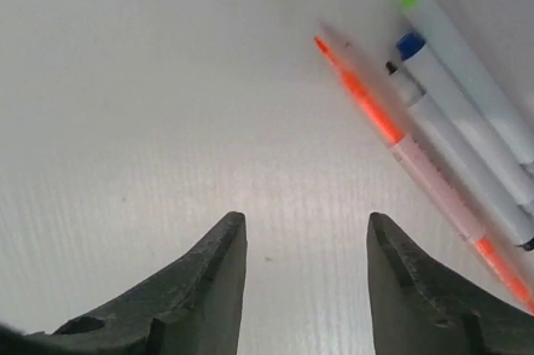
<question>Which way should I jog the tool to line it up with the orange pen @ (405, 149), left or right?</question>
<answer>Right.</answer>
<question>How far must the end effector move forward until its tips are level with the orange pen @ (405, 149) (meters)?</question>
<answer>0.040 m.</answer>
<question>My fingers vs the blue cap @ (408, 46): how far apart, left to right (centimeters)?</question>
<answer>Right: 3.3 cm.</answer>
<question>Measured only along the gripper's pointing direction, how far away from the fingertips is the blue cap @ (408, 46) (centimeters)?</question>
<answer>5.5 cm.</answer>
